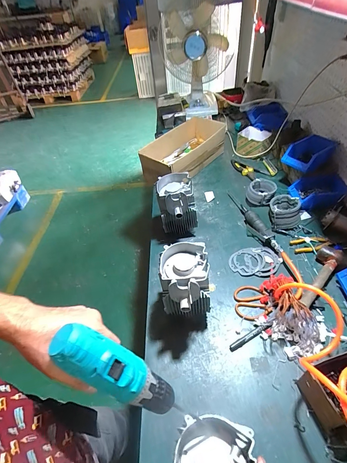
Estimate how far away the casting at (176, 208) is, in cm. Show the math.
Edge pixels: (171, 173), (181, 236)
Physical size parallel to the image plane ≈ 22.1 cm
Apparent size = √((181 - 171)² + (236 - 173)²) = 64 px
Focal length ≈ 260 px
Distance = focal length × physical size / apparent size = 260 × 22.1 / 64 = 89.8 cm
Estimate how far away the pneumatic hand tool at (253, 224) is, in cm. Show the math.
Edge pixels: (229, 193), (279, 252)
Physical size parallel to the image plane ≈ 28.9 cm
Apparent size = √((279 - 229)² + (252 - 193)²) = 77 px
Distance = focal length × physical size / apparent size = 260 × 28.9 / 77 = 97.6 cm
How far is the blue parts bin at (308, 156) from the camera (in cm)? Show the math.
Edge pixels: (291, 144), (326, 161)
Physical size parallel to the image plane ≈ 15.4 cm
Apparent size = √((326 - 291)² + (161 - 144)²) = 39 px
Distance = focal length × physical size / apparent size = 260 × 15.4 / 39 = 102.7 cm
